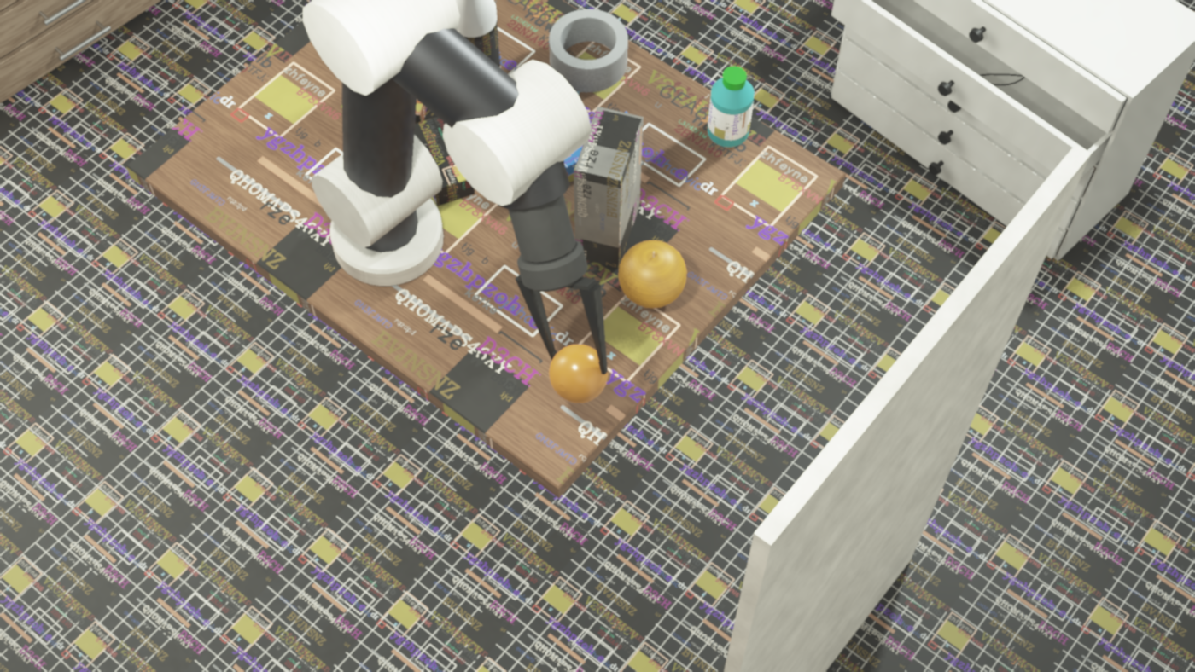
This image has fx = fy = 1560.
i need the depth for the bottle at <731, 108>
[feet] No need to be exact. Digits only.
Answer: 7
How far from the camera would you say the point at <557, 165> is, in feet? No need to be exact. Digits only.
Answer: 5
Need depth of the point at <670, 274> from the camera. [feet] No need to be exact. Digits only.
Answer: 6
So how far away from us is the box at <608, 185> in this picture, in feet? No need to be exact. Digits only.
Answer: 6
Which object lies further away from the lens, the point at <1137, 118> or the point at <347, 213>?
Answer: point at <1137, 118>
